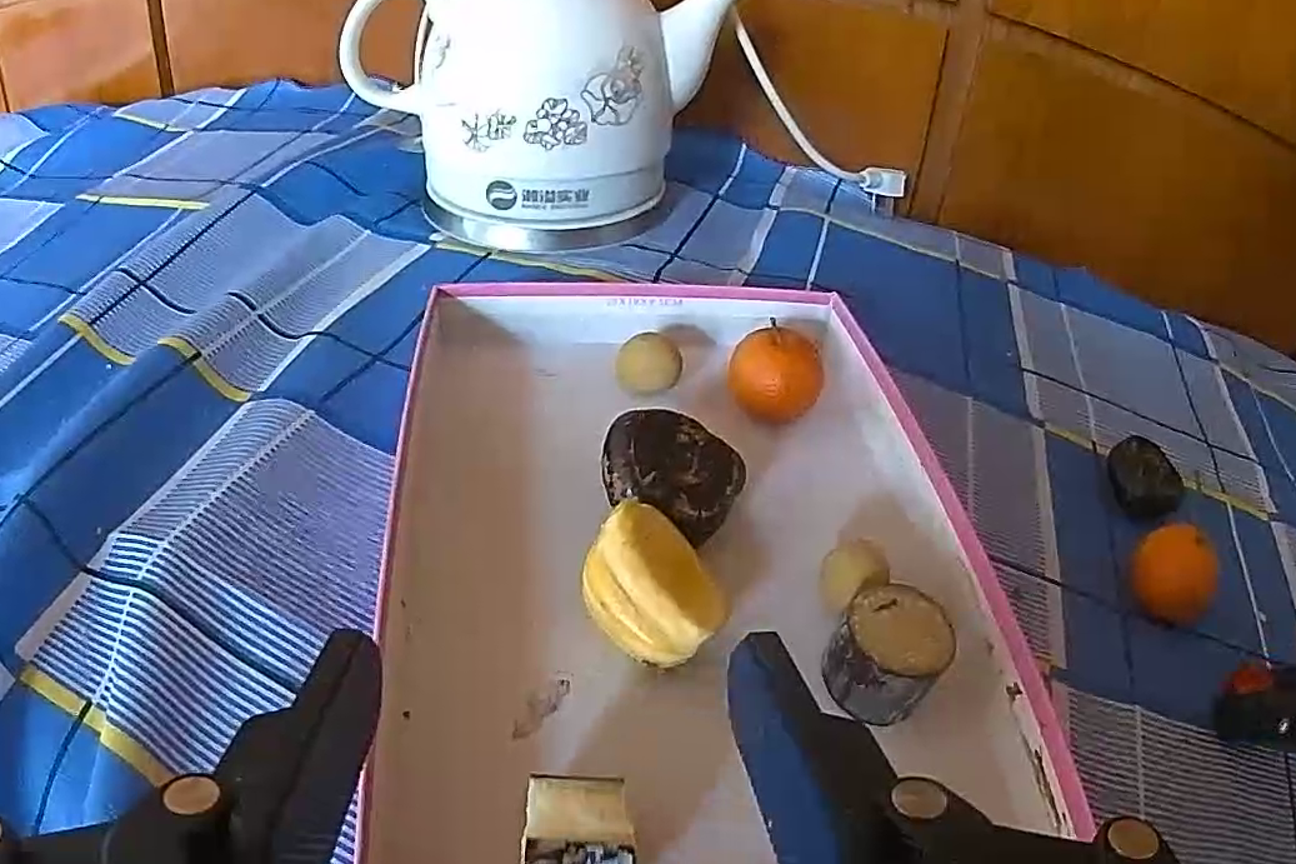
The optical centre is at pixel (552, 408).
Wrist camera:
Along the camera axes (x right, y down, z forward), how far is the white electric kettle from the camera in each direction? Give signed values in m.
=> -0.003, -0.183, 0.363
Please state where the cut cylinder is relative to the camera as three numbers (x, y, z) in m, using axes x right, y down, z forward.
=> 0.094, 0.059, 0.194
